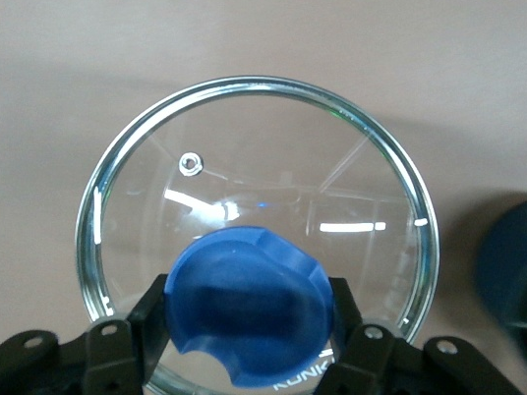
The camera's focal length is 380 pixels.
1. If a function returns true when its first argument is nearer the camera, does `check(the blue knob, the lid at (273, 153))` return true?
yes
2. Dragging both straight at the camera, does the lid reach it after the blue knob?
yes
3. If this photo were turned upside down, which would then appear higher in it: the lid or the blue knob?
the blue knob
